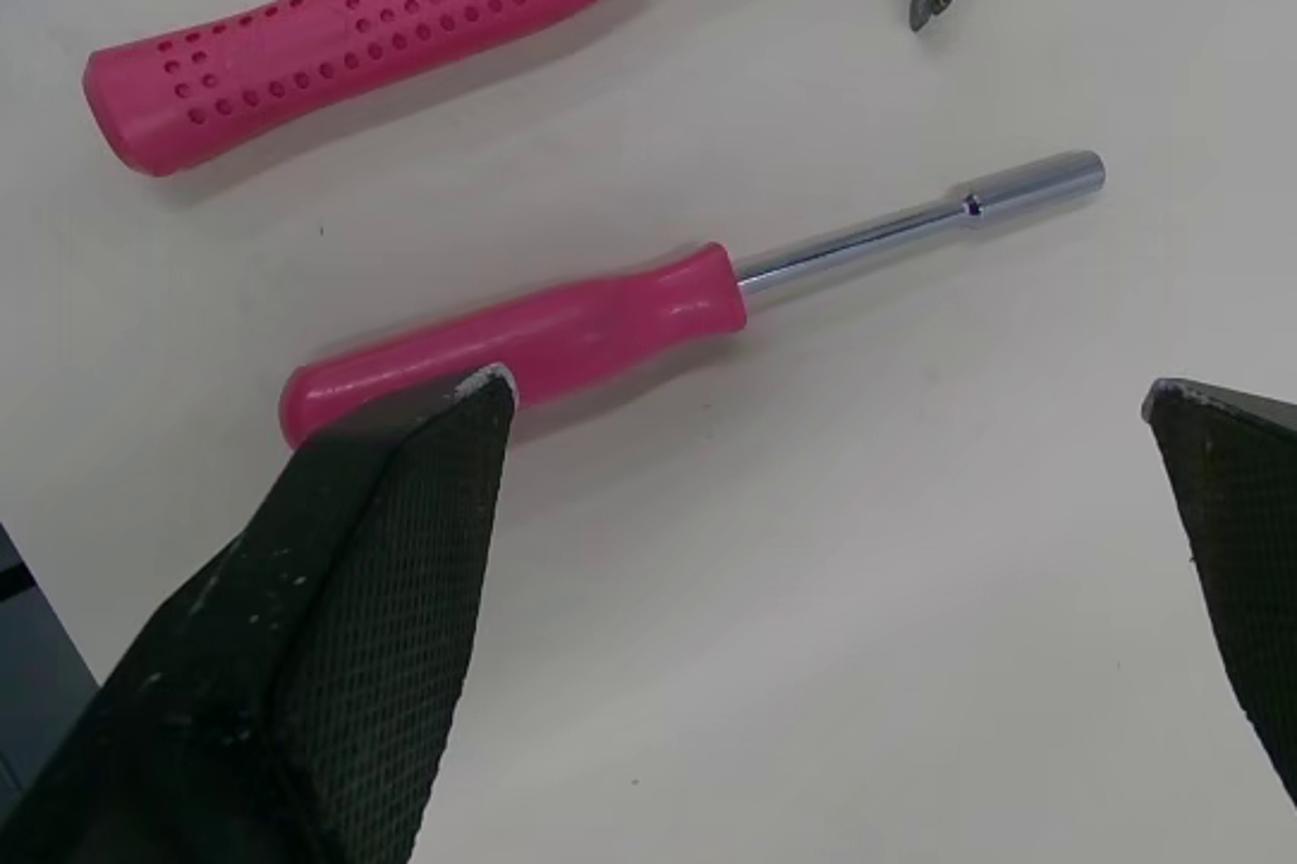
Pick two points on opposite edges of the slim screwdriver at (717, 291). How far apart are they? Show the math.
Real size ~ 17.0 cm
Opposite edges: (283, 429), (1104, 169)
Size in the image = sqrt((1104 - 283)**2 + (429 - 169)**2) = 861 px
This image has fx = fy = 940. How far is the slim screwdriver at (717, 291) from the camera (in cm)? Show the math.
Distance from the camera = focal length * real size / size in the image = 940 * 17.0 / 861 = 18.6 cm
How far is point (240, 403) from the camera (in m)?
0.176
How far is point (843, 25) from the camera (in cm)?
19.6
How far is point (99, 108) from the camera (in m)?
0.156
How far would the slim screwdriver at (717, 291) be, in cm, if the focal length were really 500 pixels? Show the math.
Distance from the camera = focal length * real size / size in the image = 500 * 17.0 / 861 = 9.9 cm
